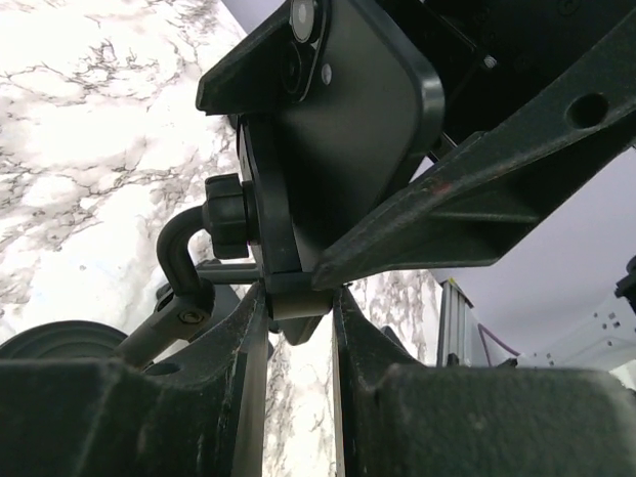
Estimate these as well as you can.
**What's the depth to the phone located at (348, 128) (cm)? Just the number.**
11.2

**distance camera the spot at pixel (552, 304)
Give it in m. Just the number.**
0.826

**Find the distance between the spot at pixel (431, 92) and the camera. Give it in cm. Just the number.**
8.5

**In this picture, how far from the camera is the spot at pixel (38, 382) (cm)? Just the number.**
3.3

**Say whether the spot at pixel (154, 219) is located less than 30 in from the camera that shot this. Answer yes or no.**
yes

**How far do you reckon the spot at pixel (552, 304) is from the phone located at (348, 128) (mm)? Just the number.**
877

